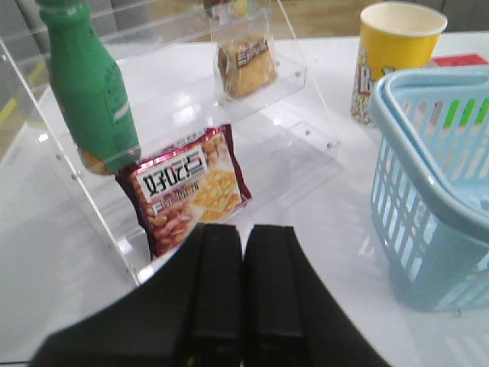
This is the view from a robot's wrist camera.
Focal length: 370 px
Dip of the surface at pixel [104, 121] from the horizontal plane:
88°
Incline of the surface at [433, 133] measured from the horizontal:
86°
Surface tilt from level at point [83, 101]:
90°
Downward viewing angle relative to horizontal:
45°
